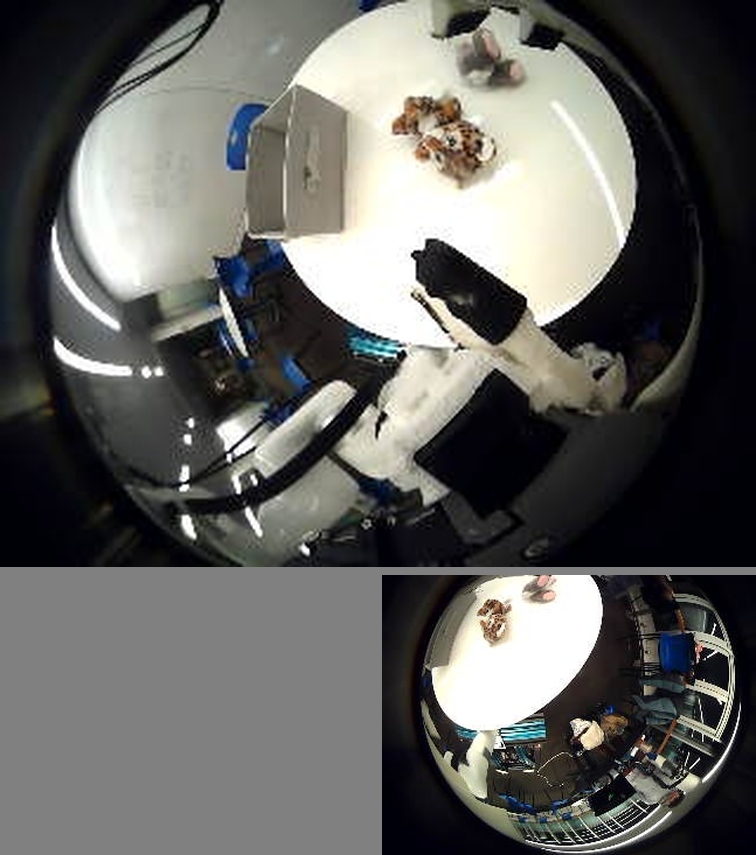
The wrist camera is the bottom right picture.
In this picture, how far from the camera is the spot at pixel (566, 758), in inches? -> 59.4 in from the camera.
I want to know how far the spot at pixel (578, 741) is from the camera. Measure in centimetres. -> 112.9 cm from the camera.
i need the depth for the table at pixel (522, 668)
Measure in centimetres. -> 25.0 cm or so.
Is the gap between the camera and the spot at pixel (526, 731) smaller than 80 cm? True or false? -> true
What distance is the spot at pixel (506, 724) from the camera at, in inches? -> 10.2 in, roughly.
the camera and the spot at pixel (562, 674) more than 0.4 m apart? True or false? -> false
